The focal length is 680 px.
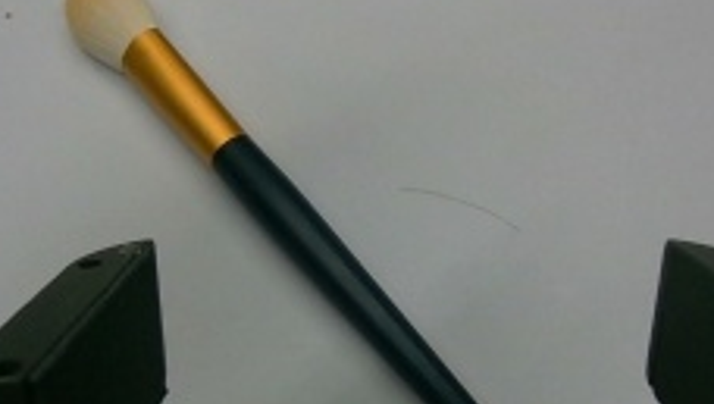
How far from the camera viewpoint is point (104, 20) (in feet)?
0.640

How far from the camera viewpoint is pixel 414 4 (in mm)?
215

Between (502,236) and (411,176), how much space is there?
0.094 feet

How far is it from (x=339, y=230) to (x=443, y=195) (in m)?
0.028

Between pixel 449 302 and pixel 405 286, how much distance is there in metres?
0.011

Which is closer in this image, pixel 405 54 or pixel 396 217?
pixel 396 217

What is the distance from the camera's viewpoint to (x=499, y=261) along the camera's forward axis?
167mm

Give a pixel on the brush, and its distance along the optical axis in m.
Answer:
(317, 245), 0.160 m

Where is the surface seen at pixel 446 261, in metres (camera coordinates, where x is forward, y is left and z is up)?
(0.167, -0.022, -0.015)

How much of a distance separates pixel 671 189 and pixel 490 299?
6.0cm

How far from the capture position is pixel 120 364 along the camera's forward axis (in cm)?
8.4

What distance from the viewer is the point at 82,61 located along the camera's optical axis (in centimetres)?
20.3

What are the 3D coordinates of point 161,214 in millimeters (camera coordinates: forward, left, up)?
(175, 50, -3)

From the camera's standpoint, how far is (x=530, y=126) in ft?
0.621

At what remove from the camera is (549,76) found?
0.199m

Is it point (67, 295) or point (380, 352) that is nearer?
point (67, 295)

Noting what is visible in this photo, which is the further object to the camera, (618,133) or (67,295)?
(618,133)

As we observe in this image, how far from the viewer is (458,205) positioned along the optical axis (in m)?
0.176
